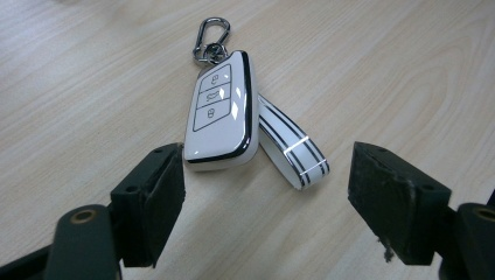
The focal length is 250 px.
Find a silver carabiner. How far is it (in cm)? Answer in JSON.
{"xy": [214, 55], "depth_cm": 16.5}
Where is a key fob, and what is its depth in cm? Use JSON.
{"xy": [221, 142], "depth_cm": 12.3}
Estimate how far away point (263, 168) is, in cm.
14.2
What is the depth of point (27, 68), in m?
0.16
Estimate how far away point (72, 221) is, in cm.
6.1
